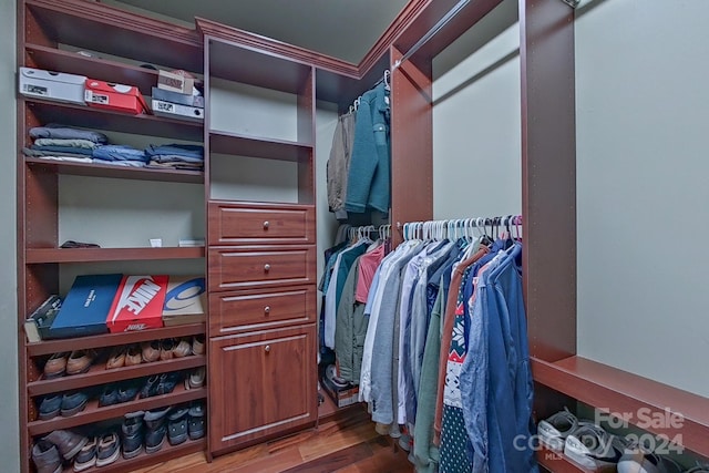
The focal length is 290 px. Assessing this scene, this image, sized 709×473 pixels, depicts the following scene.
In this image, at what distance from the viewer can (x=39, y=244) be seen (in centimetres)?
133

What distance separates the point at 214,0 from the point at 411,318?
2.01m

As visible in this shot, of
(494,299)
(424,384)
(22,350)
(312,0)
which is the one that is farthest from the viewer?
(312,0)

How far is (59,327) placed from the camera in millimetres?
1251

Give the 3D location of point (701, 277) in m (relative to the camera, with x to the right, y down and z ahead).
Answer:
(0.88, 0.10, 0.74)

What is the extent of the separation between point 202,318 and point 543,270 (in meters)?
1.54

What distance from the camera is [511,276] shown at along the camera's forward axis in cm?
88

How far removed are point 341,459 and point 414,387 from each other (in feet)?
2.42

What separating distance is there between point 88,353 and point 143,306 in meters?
0.31

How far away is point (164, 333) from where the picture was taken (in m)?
1.42

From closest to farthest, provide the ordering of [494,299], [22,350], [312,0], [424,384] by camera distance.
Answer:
[494,299] < [424,384] < [22,350] < [312,0]

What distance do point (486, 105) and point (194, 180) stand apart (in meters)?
1.57

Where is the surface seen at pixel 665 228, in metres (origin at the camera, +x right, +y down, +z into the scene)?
(0.85, -0.02, 0.79)

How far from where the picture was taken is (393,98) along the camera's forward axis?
1502mm

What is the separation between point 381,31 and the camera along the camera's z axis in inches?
76.5

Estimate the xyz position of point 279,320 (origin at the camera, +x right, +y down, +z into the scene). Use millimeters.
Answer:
(-413, 465, 1603)

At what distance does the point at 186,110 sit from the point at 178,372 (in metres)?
1.40

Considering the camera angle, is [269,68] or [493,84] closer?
[493,84]

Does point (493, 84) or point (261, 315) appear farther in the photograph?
point (261, 315)

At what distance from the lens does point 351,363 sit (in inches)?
60.1

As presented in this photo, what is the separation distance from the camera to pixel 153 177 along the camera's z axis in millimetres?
1614

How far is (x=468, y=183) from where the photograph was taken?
4.54 ft
